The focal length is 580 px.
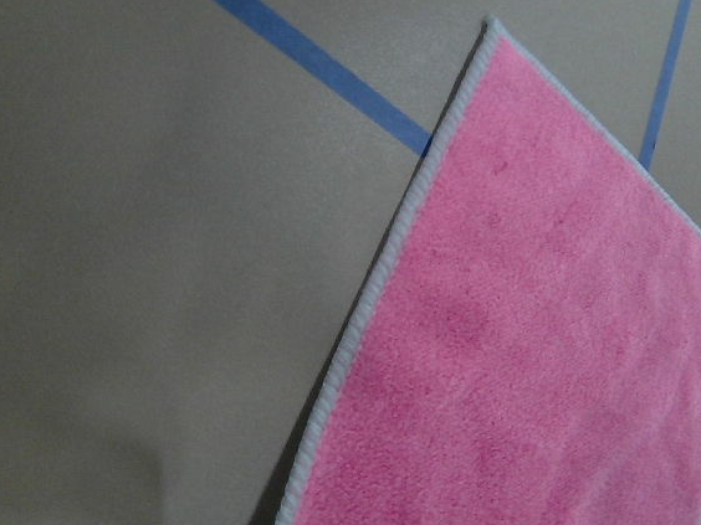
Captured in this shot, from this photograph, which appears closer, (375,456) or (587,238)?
(375,456)

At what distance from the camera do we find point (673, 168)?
300mm

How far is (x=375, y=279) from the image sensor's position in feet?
0.659

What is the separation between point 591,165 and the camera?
26.3 cm

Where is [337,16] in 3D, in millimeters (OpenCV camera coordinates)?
(-5, -85, 199)

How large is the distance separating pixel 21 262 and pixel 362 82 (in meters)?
0.122

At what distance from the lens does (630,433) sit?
0.877 feet

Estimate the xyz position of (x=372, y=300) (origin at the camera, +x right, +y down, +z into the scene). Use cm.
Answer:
(0.8, 1.3, 20.0)

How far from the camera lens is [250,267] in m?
0.180

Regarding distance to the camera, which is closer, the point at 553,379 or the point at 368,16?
the point at 368,16

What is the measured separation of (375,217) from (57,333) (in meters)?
0.106

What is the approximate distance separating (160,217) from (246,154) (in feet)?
0.110

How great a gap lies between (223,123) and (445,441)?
135 millimetres

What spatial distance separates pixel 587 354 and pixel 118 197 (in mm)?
202

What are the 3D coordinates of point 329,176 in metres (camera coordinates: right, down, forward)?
(-0.007, -0.029, 0.195)

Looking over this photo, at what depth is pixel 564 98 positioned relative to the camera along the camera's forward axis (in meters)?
0.256

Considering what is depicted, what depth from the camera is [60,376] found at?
15.2 centimetres

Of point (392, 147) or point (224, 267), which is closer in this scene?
point (224, 267)

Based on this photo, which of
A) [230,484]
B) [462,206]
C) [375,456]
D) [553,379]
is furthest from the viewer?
[553,379]

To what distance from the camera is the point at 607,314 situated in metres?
0.263

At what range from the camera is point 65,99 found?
15.5 cm

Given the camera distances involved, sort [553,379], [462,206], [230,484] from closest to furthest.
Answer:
[230,484] → [462,206] → [553,379]

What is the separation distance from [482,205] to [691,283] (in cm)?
15.3
